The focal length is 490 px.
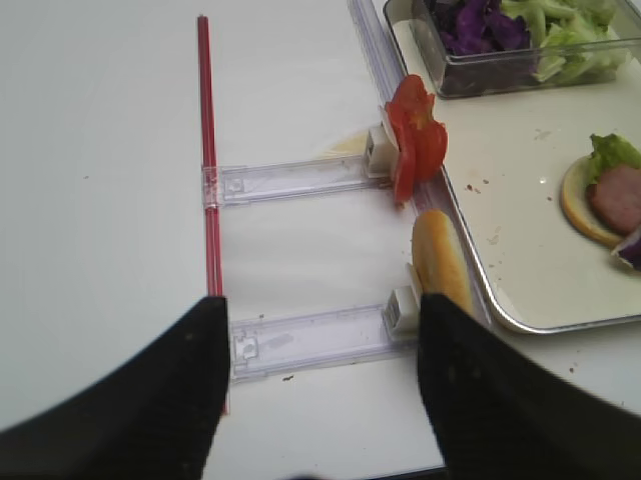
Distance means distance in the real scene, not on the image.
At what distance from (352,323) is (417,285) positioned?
0.056 meters

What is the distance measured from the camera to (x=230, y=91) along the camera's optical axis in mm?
420

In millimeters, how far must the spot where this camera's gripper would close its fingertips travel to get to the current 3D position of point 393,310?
185

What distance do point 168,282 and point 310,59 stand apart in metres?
0.237

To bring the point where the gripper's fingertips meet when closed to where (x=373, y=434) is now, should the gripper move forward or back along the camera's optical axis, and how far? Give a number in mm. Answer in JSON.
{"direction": "forward", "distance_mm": 167}

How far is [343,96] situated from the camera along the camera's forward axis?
1.389 ft

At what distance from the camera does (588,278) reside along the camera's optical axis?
0.338 meters

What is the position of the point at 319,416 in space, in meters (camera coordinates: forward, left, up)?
(0.293, 0.001, -0.118)

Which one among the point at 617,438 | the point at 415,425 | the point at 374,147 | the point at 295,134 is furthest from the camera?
the point at 295,134

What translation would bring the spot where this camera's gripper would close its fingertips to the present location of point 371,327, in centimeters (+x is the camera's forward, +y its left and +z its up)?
(19.9, -3.1, -4.4)

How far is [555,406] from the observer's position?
0.231 ft

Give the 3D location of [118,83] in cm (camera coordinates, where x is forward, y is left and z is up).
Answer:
(42.0, 17.3, 11.4)

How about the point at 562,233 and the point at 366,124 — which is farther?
the point at 366,124

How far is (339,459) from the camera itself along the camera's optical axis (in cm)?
28.3

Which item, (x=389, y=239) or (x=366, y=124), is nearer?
(x=389, y=239)

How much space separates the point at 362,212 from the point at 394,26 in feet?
0.669

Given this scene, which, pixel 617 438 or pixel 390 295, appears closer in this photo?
pixel 617 438

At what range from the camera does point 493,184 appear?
37.4 centimetres

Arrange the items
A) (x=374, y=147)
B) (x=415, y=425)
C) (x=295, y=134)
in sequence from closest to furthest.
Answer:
(x=415, y=425) → (x=374, y=147) → (x=295, y=134)

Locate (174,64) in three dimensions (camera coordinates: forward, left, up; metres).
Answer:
(0.433, 0.129, 0.134)

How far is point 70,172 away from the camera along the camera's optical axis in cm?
37.5

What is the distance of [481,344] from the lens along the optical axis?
0.300ft

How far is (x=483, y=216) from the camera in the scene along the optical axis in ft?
1.180

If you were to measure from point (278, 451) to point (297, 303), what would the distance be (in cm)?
8.9

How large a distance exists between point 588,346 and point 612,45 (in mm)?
239

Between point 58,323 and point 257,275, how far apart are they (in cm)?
12.9

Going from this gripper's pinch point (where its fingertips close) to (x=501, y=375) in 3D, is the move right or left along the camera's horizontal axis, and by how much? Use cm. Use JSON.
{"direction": "right", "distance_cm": 2.8}
